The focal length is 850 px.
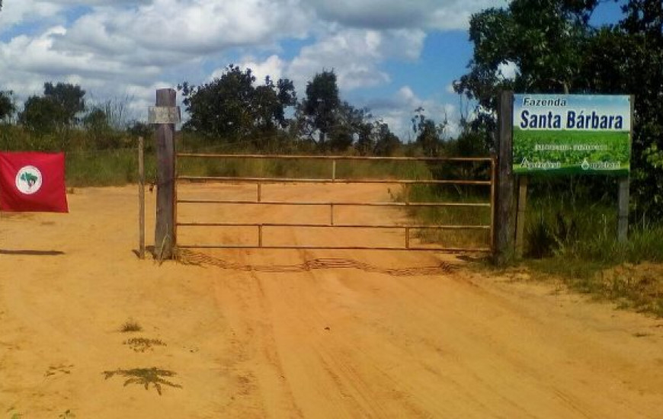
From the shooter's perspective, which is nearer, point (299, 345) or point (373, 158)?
point (299, 345)

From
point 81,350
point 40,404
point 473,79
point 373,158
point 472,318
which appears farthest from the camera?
point 473,79

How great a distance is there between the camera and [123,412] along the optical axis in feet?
20.1

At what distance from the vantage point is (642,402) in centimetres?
668

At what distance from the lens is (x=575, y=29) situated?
15.9 metres

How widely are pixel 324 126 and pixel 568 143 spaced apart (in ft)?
108

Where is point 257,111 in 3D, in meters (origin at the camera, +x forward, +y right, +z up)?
(40.31, -3.48, 4.63)

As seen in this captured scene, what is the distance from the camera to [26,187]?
470 inches

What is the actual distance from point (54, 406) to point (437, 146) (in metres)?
21.3

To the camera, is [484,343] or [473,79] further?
[473,79]

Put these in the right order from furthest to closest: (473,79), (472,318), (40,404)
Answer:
(473,79) → (472,318) → (40,404)

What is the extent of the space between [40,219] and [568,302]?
1033 cm

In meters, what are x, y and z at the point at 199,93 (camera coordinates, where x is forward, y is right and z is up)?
(40.66, -6.31, 5.54)

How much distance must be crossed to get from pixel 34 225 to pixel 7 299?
248 inches

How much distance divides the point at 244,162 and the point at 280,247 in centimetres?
1732

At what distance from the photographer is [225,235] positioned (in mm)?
15219

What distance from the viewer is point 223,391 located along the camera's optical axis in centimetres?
681

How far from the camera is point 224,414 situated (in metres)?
6.27

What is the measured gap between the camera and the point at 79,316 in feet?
29.5

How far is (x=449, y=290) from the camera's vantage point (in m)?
11.3

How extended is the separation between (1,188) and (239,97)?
29133 millimetres

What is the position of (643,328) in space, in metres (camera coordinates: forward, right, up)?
(9.05, 3.31, -1.27)

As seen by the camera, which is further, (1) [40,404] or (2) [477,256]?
(2) [477,256]
